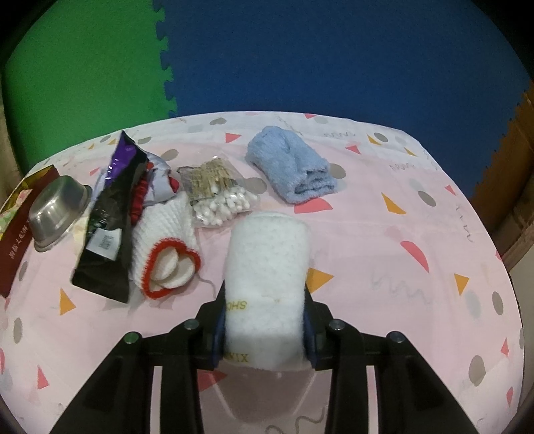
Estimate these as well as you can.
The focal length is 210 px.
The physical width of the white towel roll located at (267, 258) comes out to 3.7 centimeters.
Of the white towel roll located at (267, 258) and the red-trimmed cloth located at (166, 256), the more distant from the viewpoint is the red-trimmed cloth.
